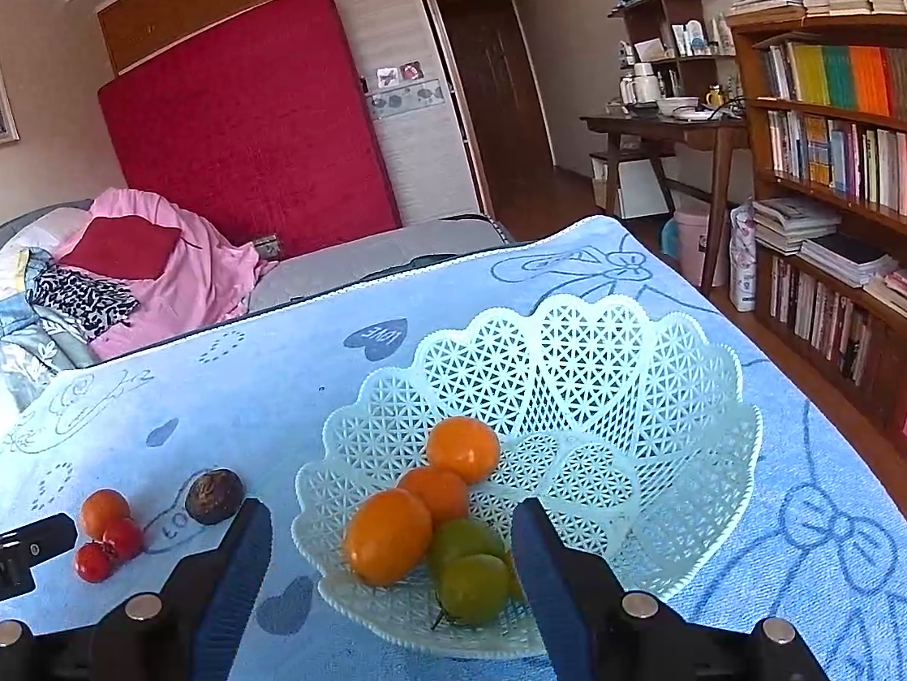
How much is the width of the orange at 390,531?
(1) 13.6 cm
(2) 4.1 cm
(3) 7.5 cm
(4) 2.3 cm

2

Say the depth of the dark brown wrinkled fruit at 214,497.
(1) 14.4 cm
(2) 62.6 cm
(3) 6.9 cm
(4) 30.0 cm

4

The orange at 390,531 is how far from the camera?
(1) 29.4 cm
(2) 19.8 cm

2

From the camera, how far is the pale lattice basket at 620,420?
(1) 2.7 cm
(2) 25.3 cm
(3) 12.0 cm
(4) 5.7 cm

2

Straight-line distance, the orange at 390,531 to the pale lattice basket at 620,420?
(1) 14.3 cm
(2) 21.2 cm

1

